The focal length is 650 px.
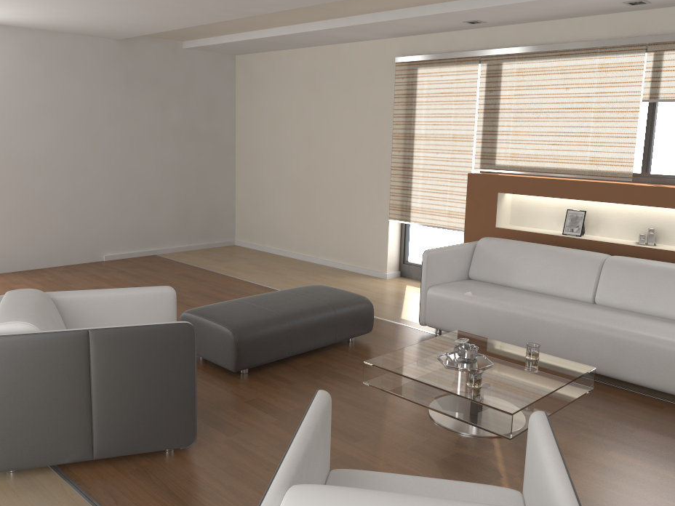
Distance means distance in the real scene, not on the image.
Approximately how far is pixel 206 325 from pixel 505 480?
6.79 feet

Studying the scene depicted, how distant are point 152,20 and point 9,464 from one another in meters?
4.38

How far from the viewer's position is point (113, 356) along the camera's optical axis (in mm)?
2830

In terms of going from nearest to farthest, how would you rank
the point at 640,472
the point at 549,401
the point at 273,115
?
the point at 640,472
the point at 549,401
the point at 273,115

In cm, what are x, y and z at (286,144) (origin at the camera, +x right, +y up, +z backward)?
(-63, 133, -789)

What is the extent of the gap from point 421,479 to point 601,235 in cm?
392

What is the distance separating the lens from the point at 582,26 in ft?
17.2

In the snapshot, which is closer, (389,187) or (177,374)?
(177,374)

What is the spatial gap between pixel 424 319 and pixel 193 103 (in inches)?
179

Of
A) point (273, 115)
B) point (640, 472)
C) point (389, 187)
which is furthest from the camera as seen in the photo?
point (273, 115)

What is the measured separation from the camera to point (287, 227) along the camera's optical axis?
8.03 meters

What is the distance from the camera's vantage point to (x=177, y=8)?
5.26 metres

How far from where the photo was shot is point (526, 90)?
5614 millimetres

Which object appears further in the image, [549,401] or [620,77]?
[620,77]

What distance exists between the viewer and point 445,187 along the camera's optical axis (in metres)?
6.31

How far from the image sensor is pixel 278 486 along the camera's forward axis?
1.59 meters

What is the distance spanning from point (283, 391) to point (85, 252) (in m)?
4.38

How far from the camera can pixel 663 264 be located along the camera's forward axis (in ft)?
14.6

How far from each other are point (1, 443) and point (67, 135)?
4960 mm

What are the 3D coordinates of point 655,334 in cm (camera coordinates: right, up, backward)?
(191, -49, -392)

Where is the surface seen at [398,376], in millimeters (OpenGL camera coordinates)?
(316, -643, -3380)

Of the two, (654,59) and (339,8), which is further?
(339,8)

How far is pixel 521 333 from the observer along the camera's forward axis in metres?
4.47
